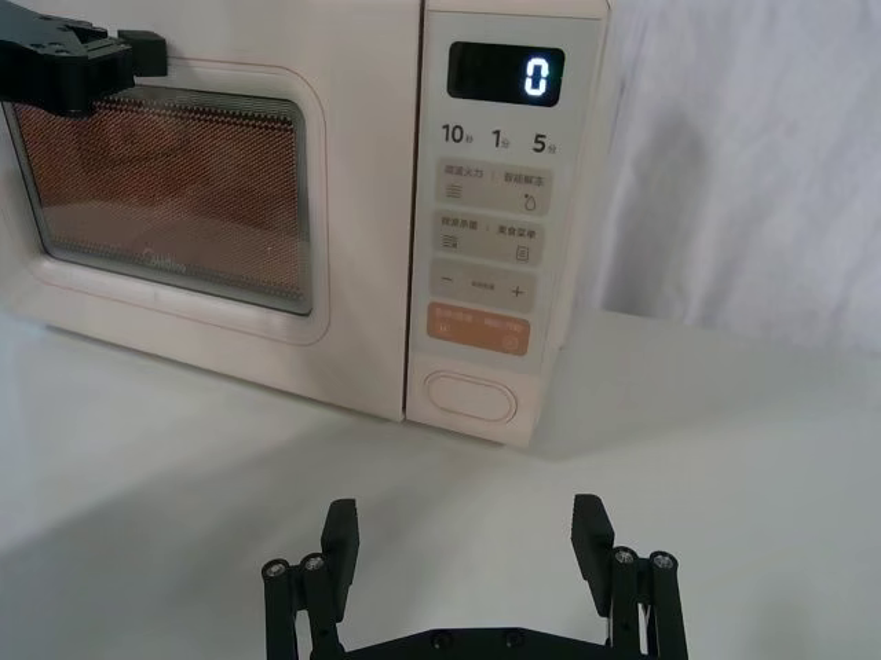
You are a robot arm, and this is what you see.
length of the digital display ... 51 millimetres
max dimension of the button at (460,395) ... 55 millimetres
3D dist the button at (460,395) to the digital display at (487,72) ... 175 millimetres
